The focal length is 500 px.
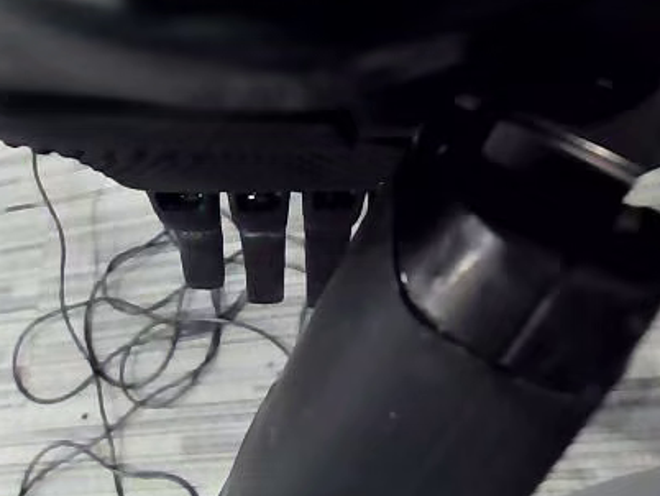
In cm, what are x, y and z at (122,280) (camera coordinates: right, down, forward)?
(-30.7, 4.8, 72.3)

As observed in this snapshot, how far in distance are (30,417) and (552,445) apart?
0.777m

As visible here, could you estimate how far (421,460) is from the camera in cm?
7.2

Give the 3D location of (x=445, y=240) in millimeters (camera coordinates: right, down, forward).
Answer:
(15, -1, 63)

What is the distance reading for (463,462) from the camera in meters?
0.069

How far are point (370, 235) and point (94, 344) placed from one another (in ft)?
2.370

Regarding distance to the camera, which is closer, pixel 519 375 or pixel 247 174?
pixel 519 375

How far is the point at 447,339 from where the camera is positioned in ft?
0.212

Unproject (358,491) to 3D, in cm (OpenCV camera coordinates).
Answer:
(0.5, 4.0, 7.9)

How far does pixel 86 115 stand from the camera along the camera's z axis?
61 mm

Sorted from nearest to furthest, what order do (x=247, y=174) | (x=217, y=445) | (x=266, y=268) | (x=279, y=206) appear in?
(x=247, y=174) → (x=279, y=206) → (x=266, y=268) → (x=217, y=445)

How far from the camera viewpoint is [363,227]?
0.244ft

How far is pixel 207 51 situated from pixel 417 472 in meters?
0.064

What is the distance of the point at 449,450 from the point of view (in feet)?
0.228

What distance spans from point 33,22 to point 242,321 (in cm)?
63.3

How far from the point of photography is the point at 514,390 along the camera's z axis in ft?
0.205

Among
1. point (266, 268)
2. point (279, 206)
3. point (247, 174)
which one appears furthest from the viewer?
point (266, 268)

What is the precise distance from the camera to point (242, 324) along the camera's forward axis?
662 mm

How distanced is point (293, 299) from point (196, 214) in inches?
21.13

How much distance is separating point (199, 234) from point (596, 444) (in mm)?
545

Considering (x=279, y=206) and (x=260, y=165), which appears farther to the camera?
(x=279, y=206)

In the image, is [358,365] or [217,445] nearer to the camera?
[358,365]

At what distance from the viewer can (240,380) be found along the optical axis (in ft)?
2.074
